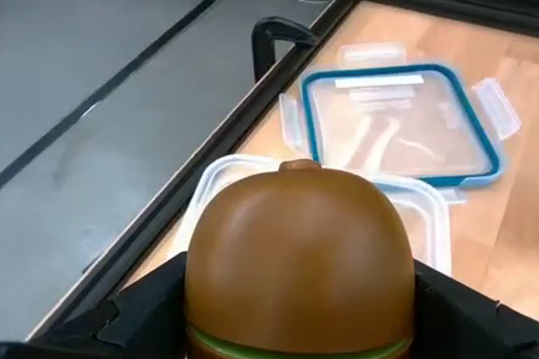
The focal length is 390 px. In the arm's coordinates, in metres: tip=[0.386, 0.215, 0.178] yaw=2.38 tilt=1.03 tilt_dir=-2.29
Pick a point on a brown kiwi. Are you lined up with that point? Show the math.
Brown kiwi: at (296, 284)
Going straight down, the gripper lands at: (293, 271)
Gap right in the picture ~ 0.000 m
Gap up in the picture ~ -0.020 m
Picture right, in the arm's axes = (cos(yaw), sin(yaw)) = (cos(2.38), sin(2.38)) = (-0.724, 0.690)
Picture up, in the arm's axes = (-sin(yaw), cos(yaw)) = (-0.690, -0.724)
Move = gap right * picture right + gap up * picture up = 0.000 * (-0.724, 0.690) + (-0.020) * (-0.690, -0.724) = (0.014, 0.014) m
Goal = tip + move = (0.386, 0.215) + (0.014, 0.014) = (0.400, 0.229) m
Length of the move = sqrt(0.014**2 + 0.014**2) = 0.01980 m
Lined up (within 0.02 m)? 0.01980 < 0.02, so yes
